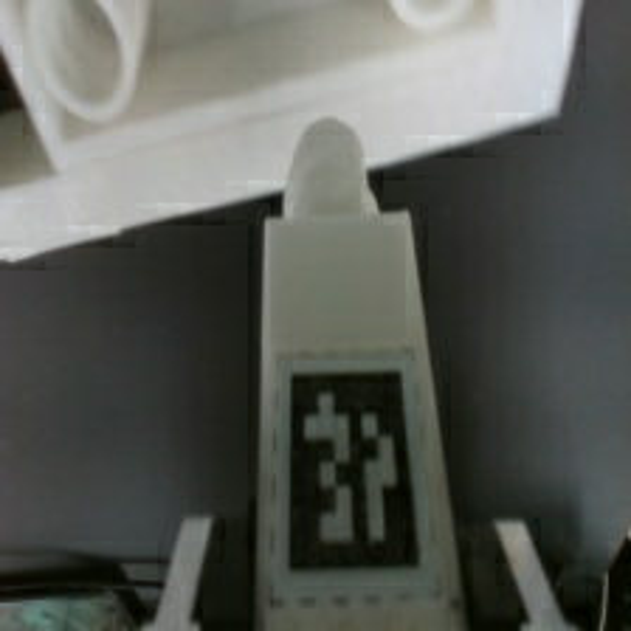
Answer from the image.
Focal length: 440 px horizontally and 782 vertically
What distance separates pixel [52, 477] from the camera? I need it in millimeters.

Pixel [52, 477] sits about 326 millimeters away.

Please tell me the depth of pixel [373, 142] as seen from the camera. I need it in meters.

Pixel [373, 142] sits about 0.167 meters away.

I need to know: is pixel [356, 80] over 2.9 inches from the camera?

Yes.

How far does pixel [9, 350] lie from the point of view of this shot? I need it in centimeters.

Somewhere near 25.9 centimeters.

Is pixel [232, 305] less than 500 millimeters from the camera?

Yes.

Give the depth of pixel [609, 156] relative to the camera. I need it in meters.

It's roughly 0.211 meters from the lens.

